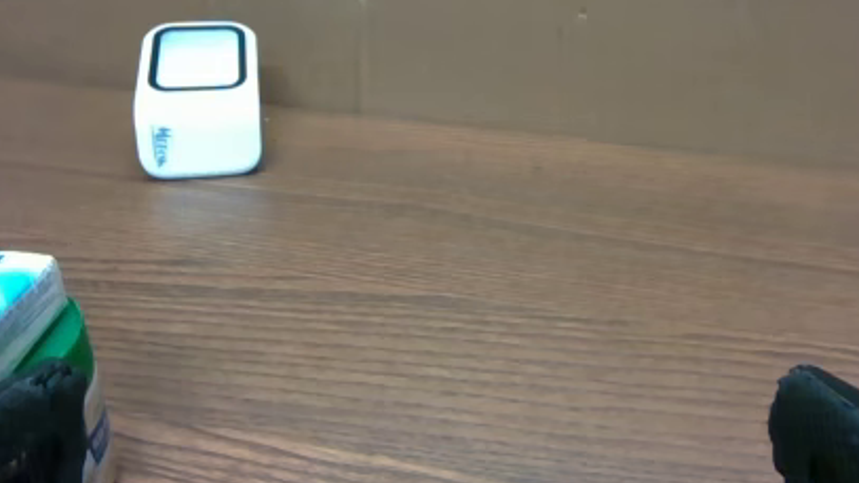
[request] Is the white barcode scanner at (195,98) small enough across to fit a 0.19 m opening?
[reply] yes
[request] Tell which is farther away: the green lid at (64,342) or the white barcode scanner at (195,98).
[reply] the white barcode scanner
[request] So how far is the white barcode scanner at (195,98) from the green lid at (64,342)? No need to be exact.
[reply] 29 cm
